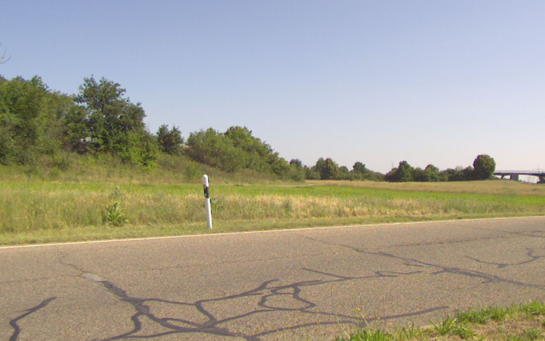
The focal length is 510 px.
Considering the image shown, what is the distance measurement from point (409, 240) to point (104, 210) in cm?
692

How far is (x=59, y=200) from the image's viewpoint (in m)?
12.6

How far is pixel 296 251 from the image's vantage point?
28.3ft

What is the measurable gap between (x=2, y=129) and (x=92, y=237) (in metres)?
37.6

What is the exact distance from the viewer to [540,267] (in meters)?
7.82

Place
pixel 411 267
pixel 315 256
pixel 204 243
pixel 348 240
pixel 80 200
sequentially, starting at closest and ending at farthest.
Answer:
pixel 411 267 → pixel 315 256 → pixel 204 243 → pixel 348 240 → pixel 80 200

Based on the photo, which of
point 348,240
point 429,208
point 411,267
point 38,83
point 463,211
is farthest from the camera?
point 38,83

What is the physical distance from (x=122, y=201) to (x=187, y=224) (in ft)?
8.82

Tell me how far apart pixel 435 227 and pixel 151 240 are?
654cm

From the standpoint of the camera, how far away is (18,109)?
44.2 m

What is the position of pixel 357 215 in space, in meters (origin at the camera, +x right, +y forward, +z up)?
(2.33, 14.37, -1.18)

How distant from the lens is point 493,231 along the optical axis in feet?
37.8

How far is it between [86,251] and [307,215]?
7179 mm

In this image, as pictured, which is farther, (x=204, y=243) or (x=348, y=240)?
(x=348, y=240)

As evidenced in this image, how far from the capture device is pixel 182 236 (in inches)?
390

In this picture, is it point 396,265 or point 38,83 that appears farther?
point 38,83

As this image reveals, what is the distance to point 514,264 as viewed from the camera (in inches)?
310

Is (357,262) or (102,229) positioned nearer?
(357,262)

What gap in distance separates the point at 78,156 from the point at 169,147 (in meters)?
17.8

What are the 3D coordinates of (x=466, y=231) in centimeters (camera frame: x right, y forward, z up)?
(424, 1160, -130)

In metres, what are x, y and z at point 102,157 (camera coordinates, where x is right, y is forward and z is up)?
(-17.34, 51.19, 1.27)

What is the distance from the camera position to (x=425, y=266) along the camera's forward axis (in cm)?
760

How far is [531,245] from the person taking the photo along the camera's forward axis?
9850 millimetres
